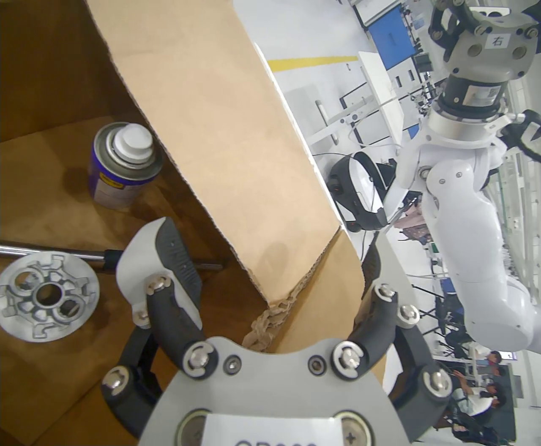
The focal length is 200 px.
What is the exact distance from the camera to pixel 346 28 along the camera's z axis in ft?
12.58

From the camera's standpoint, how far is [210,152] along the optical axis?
0.12 metres

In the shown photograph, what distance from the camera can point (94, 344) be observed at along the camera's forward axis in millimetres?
171

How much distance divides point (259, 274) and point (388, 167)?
2510 mm

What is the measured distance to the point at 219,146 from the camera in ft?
0.42

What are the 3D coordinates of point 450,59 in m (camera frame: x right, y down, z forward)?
(0.166, -0.156, 0.172)

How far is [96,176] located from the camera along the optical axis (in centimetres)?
14.3

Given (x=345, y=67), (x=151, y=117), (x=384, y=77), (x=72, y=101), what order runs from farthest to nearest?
(x=345, y=67)
(x=384, y=77)
(x=72, y=101)
(x=151, y=117)

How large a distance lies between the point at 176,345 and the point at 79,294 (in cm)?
13.2

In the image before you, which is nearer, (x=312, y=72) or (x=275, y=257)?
(x=275, y=257)

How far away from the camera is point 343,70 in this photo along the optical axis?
2.98 metres

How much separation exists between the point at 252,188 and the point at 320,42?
11.284ft

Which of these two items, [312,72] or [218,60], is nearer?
[218,60]

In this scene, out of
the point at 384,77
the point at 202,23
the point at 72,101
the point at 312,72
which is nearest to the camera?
the point at 202,23

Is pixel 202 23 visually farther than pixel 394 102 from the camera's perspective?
No

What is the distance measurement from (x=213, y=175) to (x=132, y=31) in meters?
0.09

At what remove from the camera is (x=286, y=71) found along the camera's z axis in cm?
174.5

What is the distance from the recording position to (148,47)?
10.5 cm

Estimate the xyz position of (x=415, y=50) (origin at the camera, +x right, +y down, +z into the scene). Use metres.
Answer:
(3.916, -4.884, 5.238)

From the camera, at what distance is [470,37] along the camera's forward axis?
15.1 cm

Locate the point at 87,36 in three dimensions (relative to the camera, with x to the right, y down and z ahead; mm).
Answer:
(-130, -128, 122)

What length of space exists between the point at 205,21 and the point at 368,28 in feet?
25.76

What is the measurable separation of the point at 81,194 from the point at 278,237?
198 mm
